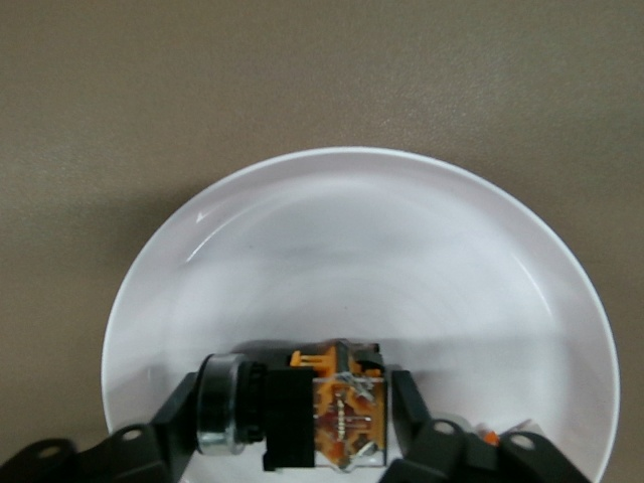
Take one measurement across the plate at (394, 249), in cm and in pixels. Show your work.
Physical size ≈ 16.7 cm
Edge pixels: (127, 276), (609, 327)
Size in pixels = √((609 − 127)² + (327 − 276)²) = 485 px
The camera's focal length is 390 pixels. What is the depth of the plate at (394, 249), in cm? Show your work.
Depth = focal length × physical size ÷ size in pixels = 390 × 16.7 ÷ 485 = 13.4 cm
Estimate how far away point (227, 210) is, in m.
0.140
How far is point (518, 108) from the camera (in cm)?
13.7
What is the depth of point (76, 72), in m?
0.143
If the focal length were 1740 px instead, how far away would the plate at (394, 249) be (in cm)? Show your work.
Depth = focal length × physical size ÷ size in pixels = 1740 × 16.7 ÷ 485 = 59.9 cm
